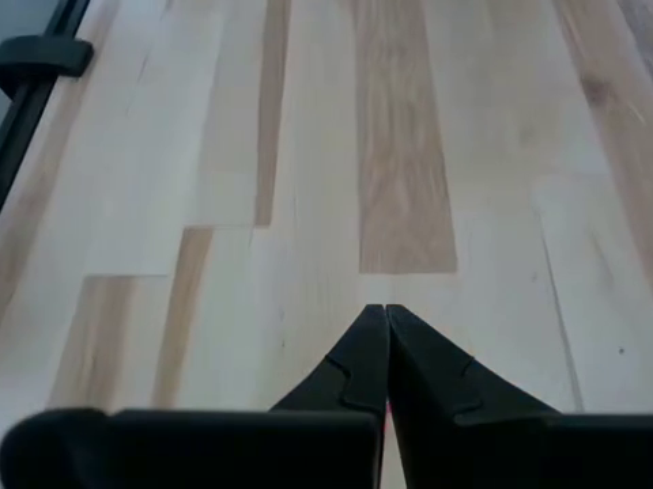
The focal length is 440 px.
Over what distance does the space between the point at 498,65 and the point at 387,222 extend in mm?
132

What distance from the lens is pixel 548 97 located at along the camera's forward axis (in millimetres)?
253

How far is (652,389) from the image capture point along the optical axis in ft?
0.579

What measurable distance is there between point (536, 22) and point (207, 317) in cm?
27.4

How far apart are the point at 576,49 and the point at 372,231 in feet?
0.605

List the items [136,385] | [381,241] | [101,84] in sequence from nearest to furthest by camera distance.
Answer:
1. [136,385]
2. [381,241]
3. [101,84]

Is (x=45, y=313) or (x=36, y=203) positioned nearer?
(x=45, y=313)

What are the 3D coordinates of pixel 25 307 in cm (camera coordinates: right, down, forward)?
(-14.0, 3.0, 21.0)

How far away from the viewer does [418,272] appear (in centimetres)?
20.7

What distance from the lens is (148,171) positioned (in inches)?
9.58

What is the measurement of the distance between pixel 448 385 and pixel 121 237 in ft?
0.664

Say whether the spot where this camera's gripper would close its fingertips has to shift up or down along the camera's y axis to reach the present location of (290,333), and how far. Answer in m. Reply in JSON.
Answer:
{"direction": "down", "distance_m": 0.020}

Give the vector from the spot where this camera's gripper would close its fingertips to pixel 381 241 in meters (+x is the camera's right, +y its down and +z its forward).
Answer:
(0.012, -0.021, 0.107)

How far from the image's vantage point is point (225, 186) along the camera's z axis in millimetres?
236

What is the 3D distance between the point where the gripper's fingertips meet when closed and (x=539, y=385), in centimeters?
11.0

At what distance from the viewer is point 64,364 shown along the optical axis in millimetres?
197

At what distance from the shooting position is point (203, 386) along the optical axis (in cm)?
18.8

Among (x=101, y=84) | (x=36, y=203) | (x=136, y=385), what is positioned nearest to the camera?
(x=136, y=385)

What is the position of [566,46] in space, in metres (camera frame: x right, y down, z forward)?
(0.151, -0.124, 0.271)

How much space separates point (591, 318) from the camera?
0.628 ft

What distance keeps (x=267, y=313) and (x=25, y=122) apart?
0.193 meters

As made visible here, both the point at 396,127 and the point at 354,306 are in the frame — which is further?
the point at 396,127

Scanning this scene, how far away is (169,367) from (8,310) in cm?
8.5

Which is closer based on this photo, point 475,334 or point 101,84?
point 475,334

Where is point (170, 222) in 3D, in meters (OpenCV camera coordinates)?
(-0.079, -0.011, 0.228)

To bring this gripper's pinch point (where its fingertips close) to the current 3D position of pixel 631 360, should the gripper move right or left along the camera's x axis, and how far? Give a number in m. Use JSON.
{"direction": "right", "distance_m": 0.115}

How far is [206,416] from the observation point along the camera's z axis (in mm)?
35
